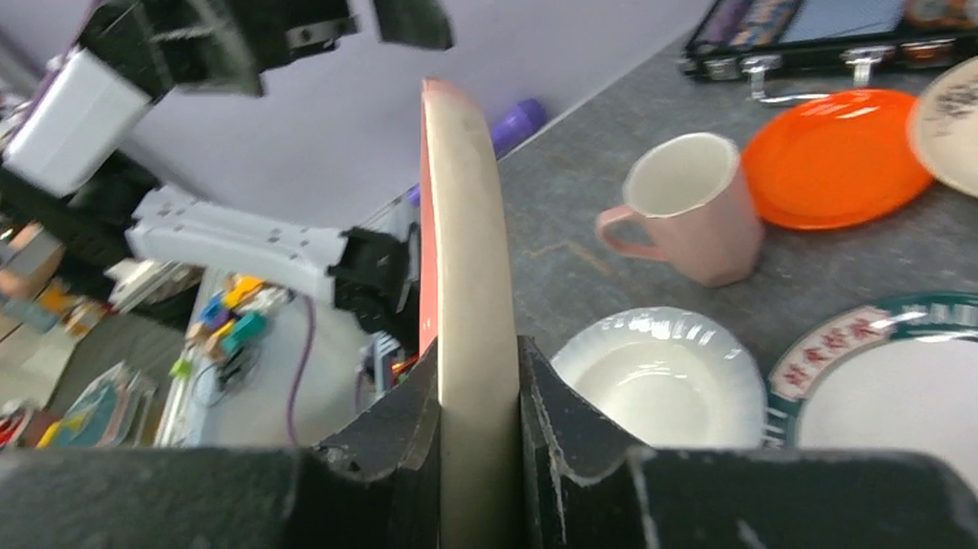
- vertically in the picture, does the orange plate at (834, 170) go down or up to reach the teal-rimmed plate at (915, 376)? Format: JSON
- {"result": "down"}
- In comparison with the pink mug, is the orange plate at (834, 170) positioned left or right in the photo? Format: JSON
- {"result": "right"}
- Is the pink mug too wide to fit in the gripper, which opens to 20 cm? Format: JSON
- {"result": false}
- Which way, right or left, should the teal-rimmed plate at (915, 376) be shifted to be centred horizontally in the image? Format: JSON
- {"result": "left"}
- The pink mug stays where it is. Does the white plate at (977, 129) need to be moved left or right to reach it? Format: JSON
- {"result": "left"}
